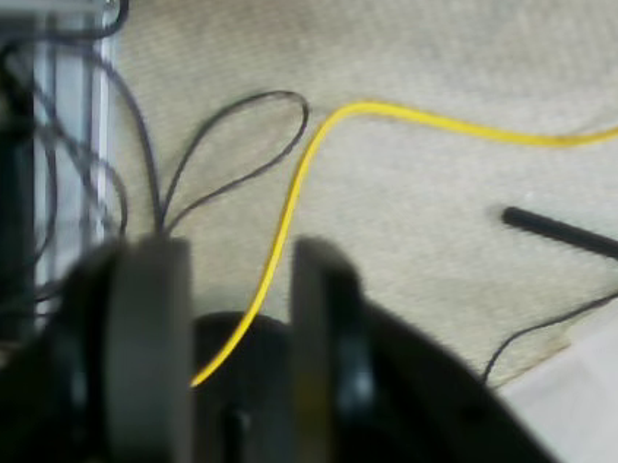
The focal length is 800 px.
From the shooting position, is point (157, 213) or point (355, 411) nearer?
point (355, 411)

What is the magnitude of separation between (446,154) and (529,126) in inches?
3.07

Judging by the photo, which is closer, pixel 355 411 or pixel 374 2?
pixel 355 411

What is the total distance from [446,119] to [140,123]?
277mm

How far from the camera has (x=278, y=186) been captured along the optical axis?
2.496ft

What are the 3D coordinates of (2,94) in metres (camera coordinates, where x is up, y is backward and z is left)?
(0.120, -0.705, 0.271)

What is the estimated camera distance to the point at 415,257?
791mm

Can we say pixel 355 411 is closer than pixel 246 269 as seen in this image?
Yes

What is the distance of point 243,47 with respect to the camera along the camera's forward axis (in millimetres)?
730

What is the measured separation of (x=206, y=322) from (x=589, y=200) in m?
0.38

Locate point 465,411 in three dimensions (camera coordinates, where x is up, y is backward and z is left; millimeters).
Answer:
(-19, -82, -16)

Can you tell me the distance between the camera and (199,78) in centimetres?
73.2

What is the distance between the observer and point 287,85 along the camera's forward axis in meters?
0.74

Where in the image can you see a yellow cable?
(539, 140)

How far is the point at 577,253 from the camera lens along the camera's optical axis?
2.643 feet

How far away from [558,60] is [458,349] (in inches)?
11.15

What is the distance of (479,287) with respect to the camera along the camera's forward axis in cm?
80.4

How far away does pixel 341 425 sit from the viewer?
87 millimetres
